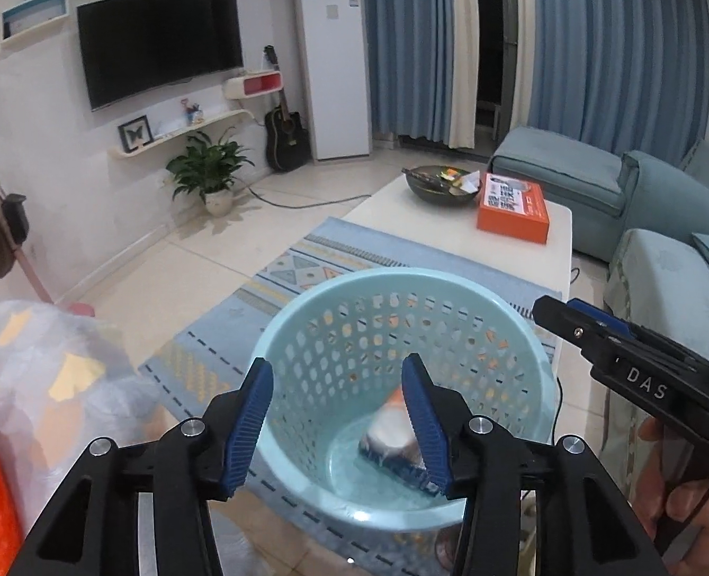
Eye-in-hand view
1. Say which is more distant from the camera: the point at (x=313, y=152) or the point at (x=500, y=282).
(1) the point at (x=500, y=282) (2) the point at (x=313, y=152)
2
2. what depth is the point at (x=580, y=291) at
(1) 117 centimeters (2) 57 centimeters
1
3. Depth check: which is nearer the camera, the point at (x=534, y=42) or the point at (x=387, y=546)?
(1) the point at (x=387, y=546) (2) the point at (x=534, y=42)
1
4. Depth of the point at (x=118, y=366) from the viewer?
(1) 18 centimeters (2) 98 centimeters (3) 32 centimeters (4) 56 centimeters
1
